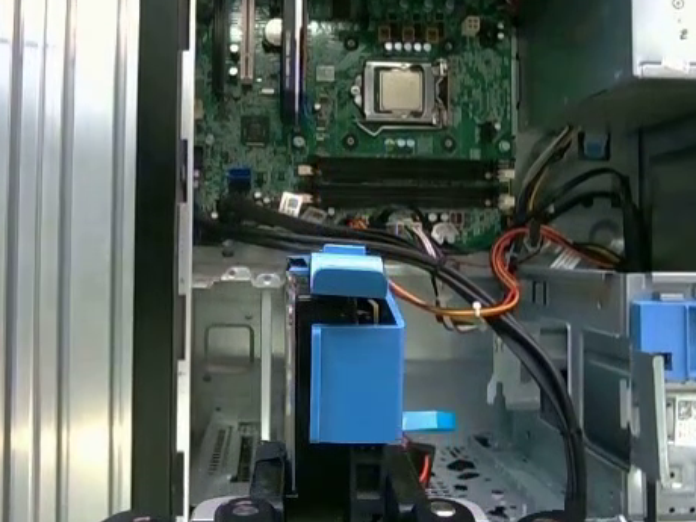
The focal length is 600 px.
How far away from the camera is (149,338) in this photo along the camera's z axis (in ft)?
0.915

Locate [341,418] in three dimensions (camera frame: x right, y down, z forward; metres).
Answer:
(-0.002, 0.033, 0.126)

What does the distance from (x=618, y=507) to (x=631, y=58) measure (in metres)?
0.239

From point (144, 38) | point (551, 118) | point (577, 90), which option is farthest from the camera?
point (551, 118)

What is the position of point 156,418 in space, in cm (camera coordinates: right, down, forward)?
(-9.1, 7.5, 28.0)

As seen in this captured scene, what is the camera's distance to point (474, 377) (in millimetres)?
480

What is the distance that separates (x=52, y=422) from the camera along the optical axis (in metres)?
0.439

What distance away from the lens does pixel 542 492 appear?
0.376 meters

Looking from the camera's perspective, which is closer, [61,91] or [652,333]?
[652,333]

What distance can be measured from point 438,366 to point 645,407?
0.189 m

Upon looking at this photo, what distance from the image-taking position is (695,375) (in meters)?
0.320

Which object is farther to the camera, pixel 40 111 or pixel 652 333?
pixel 40 111

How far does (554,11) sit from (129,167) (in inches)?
12.82

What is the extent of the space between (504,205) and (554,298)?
0.081 m

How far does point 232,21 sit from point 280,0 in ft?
0.129

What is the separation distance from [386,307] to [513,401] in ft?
1.038

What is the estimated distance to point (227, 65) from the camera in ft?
1.412

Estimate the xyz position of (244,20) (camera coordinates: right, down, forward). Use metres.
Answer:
(-0.076, -0.177, 0.427)

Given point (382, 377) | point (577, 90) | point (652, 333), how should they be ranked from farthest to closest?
point (577, 90) > point (652, 333) > point (382, 377)

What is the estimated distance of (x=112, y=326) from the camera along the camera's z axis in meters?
0.442

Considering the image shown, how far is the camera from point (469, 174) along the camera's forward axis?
0.455 metres

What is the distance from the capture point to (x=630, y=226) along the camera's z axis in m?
0.478

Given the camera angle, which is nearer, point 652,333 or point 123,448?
point 652,333
